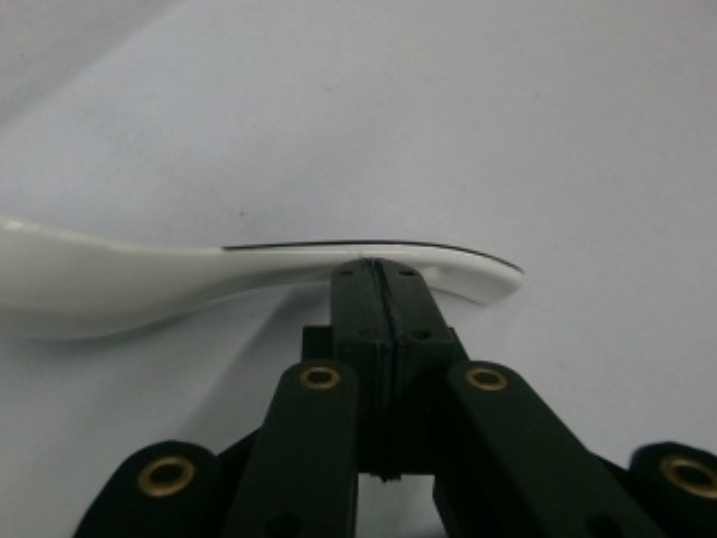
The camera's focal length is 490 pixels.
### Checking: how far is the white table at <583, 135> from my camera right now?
15.9 centimeters.

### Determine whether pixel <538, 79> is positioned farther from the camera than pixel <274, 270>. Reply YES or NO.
YES.

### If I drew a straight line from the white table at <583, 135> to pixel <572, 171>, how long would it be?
1.6 centimeters.

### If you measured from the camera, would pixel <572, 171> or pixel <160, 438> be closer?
Pixel <160, 438>.

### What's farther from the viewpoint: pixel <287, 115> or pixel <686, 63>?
Pixel <686, 63>.

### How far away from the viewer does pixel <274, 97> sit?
14.5 centimeters.

